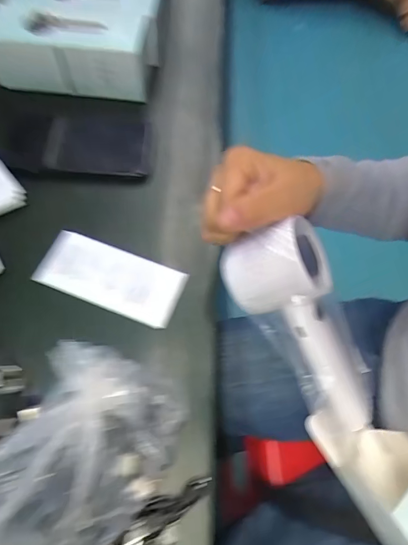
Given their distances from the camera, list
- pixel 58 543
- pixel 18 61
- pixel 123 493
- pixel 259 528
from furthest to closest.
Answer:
pixel 259 528, pixel 18 61, pixel 123 493, pixel 58 543

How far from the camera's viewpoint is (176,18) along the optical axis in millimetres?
569

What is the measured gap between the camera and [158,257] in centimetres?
38.8

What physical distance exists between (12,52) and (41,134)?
3.27 inches

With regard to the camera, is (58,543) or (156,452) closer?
(58,543)

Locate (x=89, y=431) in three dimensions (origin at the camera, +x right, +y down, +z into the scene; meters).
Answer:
(-0.071, 0.098, 0.228)

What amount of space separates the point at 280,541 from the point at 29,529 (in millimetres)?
335

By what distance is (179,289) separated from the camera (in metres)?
0.332

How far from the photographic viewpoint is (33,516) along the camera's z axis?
0.210 meters

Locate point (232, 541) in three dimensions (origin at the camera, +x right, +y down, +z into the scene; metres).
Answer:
(0.036, 0.339, 0.464)

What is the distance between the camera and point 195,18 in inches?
24.90

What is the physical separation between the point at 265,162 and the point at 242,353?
257mm

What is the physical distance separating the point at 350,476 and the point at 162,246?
27.9cm

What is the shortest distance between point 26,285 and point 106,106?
0.722 feet

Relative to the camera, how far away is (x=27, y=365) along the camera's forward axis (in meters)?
0.302

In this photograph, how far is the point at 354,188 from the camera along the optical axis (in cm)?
31.7

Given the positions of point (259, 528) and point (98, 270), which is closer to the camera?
point (98, 270)

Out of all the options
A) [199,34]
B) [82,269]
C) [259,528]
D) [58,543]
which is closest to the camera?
[58,543]

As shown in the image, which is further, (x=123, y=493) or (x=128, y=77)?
(x=128, y=77)

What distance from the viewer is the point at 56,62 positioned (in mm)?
387

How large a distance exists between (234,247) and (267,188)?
0.146 feet

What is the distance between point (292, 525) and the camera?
1.409 feet

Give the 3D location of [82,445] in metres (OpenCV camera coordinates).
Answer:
(-0.074, 0.106, 0.225)
